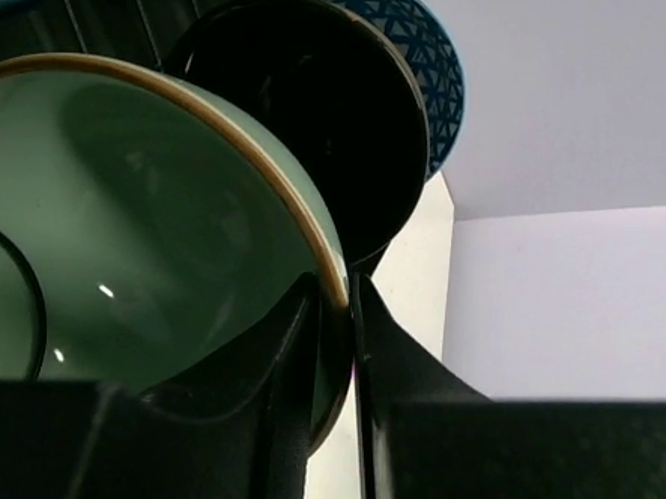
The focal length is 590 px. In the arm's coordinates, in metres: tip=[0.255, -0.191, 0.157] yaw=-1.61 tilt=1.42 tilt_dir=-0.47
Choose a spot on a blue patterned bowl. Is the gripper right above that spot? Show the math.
Blue patterned bowl: at (400, 15)
Where the gripper would land: (93, 291)
Gap right in the picture ~ 0.095 m
Gap up in the picture ~ 0.135 m
Picture right, in the arm's axes = (cos(yaw), sin(yaw)) = (cos(-1.61), sin(-1.61)) = (-0.039, -0.999)
Picture up, in the arm's axes = (-sin(yaw), cos(yaw)) = (0.999, -0.039)
Move = gap right * picture right + gap up * picture up = 0.095 * (-0.039, -0.999) + 0.135 * (0.999, -0.039) = (0.131, -0.100) m
New position = tip + move = (0.255, -0.191) + (0.131, -0.100) = (0.386, -0.291) m
Length of the move = sqrt(0.131**2 + (-0.100)**2) = 0.165 m
Lined up (within 0.02 m)? 0.165 >= 0.02, so no
